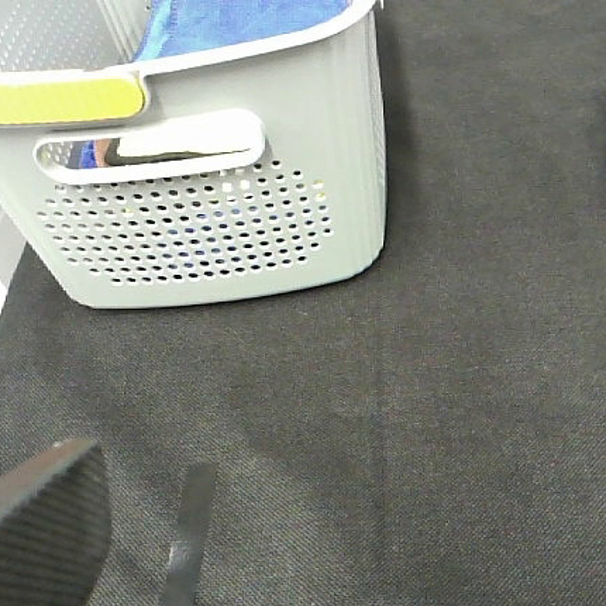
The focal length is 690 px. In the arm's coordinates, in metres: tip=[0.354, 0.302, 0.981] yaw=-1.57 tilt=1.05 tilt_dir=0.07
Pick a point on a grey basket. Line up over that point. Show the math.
Grey basket: pixel (224, 212)
Spot straight below the gripper: below the image
Gap right in the image ≈ -0.115 m
Gap up in the image ≈ 0.255 m
Image right, in the arm's axes = (cos(yaw), sin(yaw)) = (cos(-1.57), sin(-1.57)) = (0.001, -1.000)
Image up, in the arm's axes = (-sin(yaw), cos(yaw)) = (1.000, 0.001)
Move = gap right × image right + gap up × image up = -0.115 × (0.001, -1.000) + 0.255 × (1.000, 0.001) = (0.255, 0.115) m
Goal = tip + move = (0.354, 0.302) + (0.255, 0.115) = (0.609, 0.417) m
Length of the move = √(0.255² + 0.115²) = 0.280 m
Lined up before moving (within 0.02 m)? 0.280 ≥ 0.02, so no
